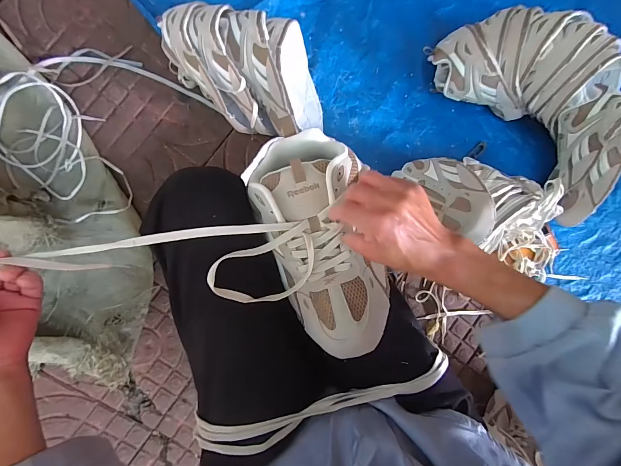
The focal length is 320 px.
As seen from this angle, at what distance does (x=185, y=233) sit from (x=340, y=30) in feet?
2.182

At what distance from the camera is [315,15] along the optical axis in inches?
29.04

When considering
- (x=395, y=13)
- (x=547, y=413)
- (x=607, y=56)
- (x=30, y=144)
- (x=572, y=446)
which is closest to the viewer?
(x=572, y=446)

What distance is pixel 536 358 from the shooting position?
0.275 meters

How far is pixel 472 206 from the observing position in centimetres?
53.1

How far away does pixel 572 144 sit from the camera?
0.643 metres

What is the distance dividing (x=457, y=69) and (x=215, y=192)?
23.03 inches

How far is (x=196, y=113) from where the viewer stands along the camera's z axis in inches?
28.00

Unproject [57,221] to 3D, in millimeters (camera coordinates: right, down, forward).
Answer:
(-483, -21, 634)

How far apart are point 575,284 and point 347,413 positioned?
0.715 metres

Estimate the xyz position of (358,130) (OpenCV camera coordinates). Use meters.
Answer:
(0.110, -0.232, 0.734)

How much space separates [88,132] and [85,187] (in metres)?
0.120

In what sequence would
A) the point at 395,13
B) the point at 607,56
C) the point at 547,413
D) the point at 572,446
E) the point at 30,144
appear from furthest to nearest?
the point at 395,13 → the point at 30,144 → the point at 607,56 → the point at 547,413 → the point at 572,446

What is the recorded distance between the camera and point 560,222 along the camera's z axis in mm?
724

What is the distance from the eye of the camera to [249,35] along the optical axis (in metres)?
0.567

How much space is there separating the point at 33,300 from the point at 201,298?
0.520 feet

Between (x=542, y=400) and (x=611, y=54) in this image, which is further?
(x=611, y=54)

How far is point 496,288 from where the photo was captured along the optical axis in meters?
0.273

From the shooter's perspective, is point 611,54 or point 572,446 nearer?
point 572,446

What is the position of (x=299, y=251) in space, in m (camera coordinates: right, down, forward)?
(-0.011, 0.020, 0.338)

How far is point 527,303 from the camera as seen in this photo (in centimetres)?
27.2

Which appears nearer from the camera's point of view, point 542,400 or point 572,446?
point 572,446

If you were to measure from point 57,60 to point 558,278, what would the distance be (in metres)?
1.189
